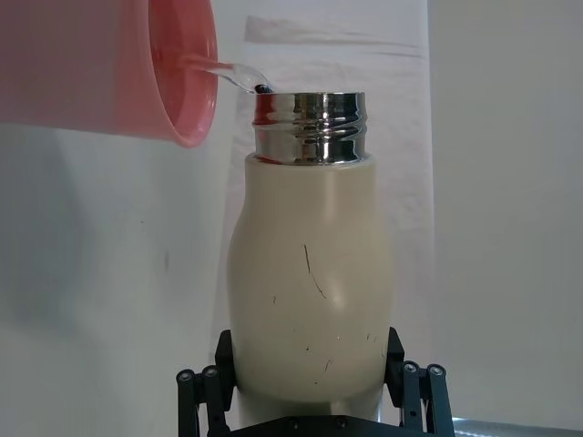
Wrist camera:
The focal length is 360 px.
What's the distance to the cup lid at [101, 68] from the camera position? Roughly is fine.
10 centimetres

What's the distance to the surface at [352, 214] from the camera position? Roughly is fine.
12 centimetres

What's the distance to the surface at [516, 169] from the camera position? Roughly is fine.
71 centimetres

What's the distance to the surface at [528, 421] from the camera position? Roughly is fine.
68 centimetres

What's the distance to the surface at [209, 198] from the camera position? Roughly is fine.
43 centimetres

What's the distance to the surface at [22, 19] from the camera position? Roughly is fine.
10 centimetres

